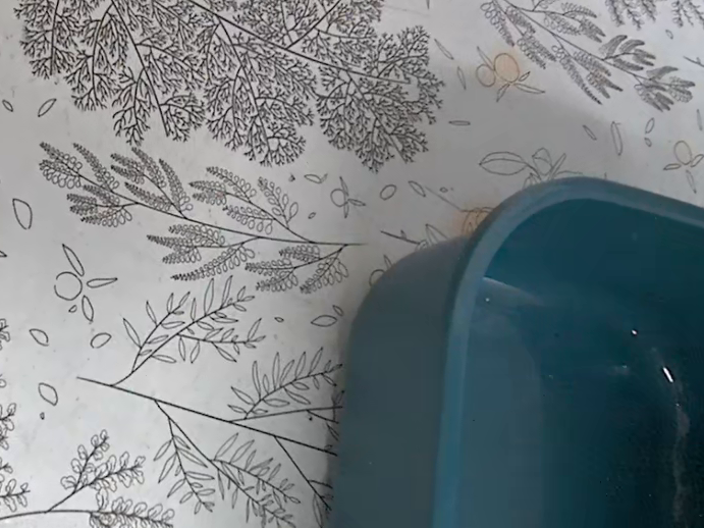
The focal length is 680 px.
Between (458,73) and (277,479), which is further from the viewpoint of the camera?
(458,73)

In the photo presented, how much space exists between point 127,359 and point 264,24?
4.52 inches

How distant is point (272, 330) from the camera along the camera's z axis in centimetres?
22.2

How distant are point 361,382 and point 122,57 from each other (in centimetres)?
11.6

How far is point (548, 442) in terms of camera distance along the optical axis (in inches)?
10.70

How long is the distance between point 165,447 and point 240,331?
40 mm

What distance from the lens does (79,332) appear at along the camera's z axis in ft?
0.612

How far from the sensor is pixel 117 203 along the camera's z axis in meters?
0.197

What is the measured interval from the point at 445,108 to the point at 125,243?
0.428 ft

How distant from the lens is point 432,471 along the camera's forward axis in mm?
173

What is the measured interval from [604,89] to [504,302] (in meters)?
0.100

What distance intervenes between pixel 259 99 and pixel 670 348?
17.7 centimetres

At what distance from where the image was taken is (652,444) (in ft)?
0.979

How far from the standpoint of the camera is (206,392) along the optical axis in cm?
20.7

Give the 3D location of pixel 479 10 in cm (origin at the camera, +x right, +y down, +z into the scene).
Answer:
(4.4, -9.1, 28.4)

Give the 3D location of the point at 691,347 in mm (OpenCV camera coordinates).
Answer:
(112, 26, 301)

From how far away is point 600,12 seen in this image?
320mm

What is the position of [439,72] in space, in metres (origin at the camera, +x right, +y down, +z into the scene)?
(0.029, -0.066, 0.270)

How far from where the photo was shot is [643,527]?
11.45 inches
